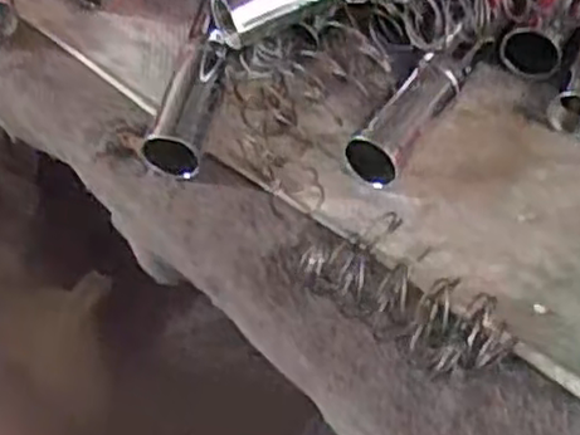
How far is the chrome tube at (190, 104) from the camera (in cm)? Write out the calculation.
Endpoints: (215, 30), (166, 175)
Real span: about 7.4 cm
Span in the image = sqrt((215 - 166)^2 + (175 - 30)^2) = 153 px
Focal length: about 840 px
Distance = focal length * real span / span in the image = 840 * 7.4 / 153 = 40.6 cm
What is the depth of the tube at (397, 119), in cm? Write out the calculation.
Endpoints: (448, 56), (359, 178)
Real span: about 7.2 cm
Span in the image = sqrt((448 - 359)^2 + (178 - 56)^2) = 151 px
Distance = focal length * real span / span in the image = 840 * 7.2 / 151 = 40.1 cm
